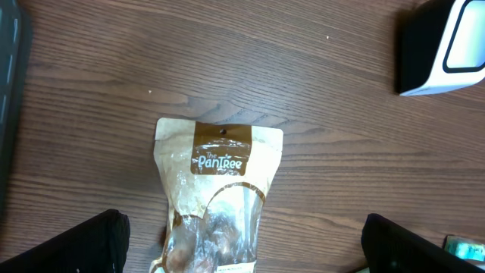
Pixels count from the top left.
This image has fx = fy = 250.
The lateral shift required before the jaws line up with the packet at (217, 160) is 1.2 inches left.
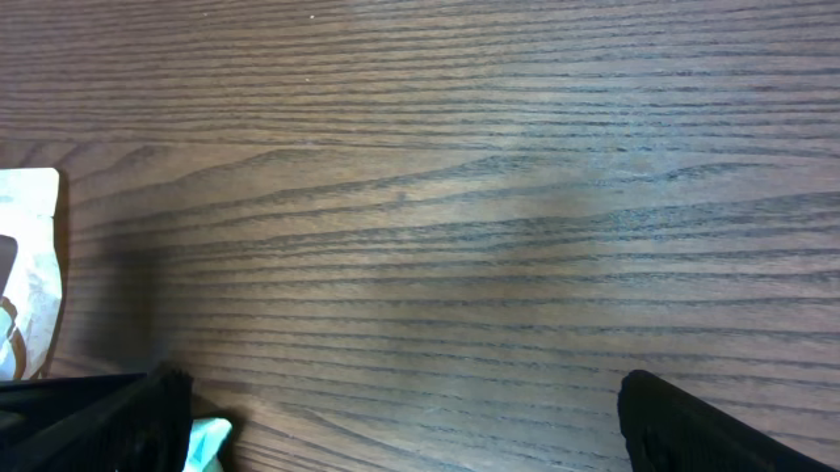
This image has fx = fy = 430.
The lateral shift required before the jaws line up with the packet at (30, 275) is 8.4 inches left.
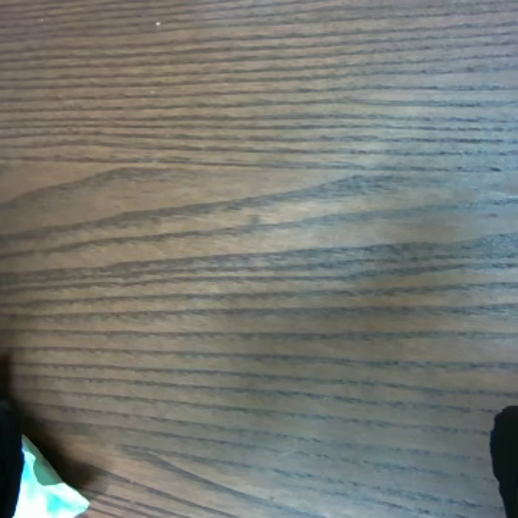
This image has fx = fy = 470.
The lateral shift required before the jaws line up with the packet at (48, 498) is 3.8 inches left.
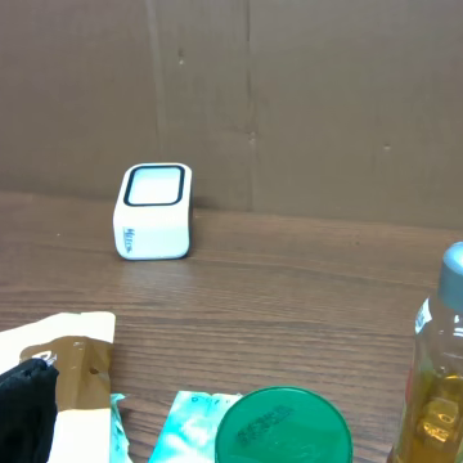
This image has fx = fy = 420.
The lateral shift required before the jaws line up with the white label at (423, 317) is 3.0 inches right.
